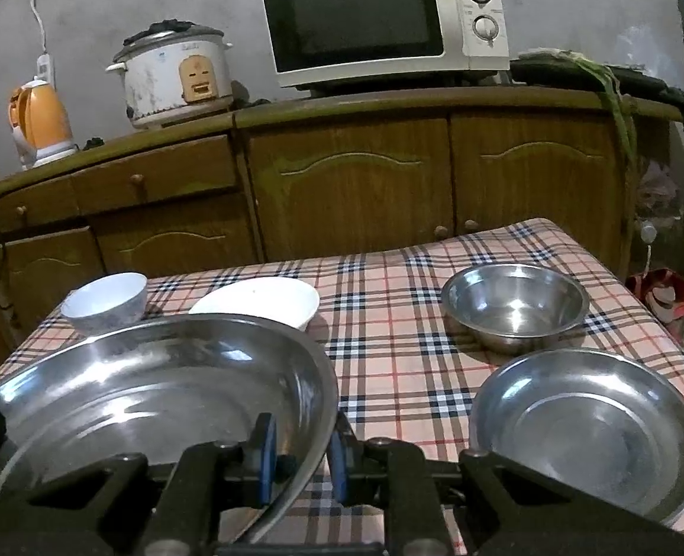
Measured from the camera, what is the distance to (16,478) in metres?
0.144

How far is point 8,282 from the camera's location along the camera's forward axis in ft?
3.094

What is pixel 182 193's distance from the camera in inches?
31.73

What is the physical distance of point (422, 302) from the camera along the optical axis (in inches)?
21.79

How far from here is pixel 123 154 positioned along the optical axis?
0.790 m

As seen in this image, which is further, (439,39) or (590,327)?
(439,39)

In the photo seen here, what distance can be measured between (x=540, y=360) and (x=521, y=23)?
1099 mm

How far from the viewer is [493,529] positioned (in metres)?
0.060

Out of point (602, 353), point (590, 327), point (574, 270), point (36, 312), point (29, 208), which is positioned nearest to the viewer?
point (602, 353)

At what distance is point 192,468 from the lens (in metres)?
0.076

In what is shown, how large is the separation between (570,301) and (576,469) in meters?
0.216

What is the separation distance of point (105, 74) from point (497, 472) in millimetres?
1512

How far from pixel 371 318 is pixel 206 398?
352 mm

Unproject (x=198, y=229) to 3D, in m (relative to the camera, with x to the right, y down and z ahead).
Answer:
(-0.289, -0.102, 0.861)

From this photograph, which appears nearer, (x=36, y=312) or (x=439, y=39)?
(x=439, y=39)

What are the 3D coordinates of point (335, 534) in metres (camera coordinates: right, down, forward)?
(-0.001, 0.175, 0.267)

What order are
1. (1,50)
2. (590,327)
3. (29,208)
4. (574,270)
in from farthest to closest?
(1,50), (29,208), (574,270), (590,327)

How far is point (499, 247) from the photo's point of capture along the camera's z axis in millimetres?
676

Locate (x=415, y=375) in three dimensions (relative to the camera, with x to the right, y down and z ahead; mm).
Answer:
(75, 96, 431)

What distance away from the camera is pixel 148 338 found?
0.216m

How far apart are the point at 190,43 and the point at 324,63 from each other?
335mm

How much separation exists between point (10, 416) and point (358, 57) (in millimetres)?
804

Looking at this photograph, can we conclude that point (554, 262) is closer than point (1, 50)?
Yes
